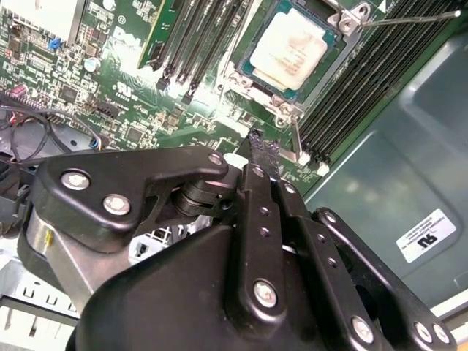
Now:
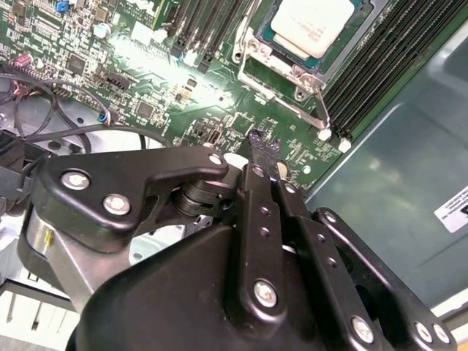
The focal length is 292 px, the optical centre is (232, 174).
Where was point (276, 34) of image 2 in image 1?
[255, 68]
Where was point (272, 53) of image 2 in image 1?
[252, 85]
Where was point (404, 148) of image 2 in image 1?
[375, 176]
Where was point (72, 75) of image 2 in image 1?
[65, 104]
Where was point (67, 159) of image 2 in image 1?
on the gripper
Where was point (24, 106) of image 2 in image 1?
[20, 131]
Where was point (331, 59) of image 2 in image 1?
[308, 90]
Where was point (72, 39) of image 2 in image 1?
[64, 71]
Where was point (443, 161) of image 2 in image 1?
[406, 192]
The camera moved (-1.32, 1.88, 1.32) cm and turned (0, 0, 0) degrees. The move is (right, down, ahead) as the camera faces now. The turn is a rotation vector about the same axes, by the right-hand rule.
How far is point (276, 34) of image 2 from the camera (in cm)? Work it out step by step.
Match in image 1: (255, 68)
Lens distortion: small
Corrected for the turn = (255, 68) rotated by (0, 0, 0) degrees = (255, 68)
Disparity in y = 68 - 34 = 34 px
Pixels from centre = 68 - 174 = -106 px
Depth = (focal length * move down - pixels from centre * move ahead) / disparity = (292 * 1.88 - (-106) * 1.32) / 34 = (548.96 - (-139.92)) / 34 = 688.88 / 34 = 20.3 cm
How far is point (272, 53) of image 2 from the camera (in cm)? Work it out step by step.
Match in image 1: (252, 85)
Lens distortion: small
Corrected for the turn = (252, 85) rotated by (0, 0, 0) degrees = (252, 85)
Disparity in y = 85 - 53 = 32 px
Pixels from centre = 85 - 174 = -89 px
Depth = (focal length * move down - pixels from centre * move ahead) / disparity = (292 * 1.88 - (-89) * 1.32) / 32 = (548.96 - (-117.48)) / 32 = 666.44 / 32 = 20.8 cm
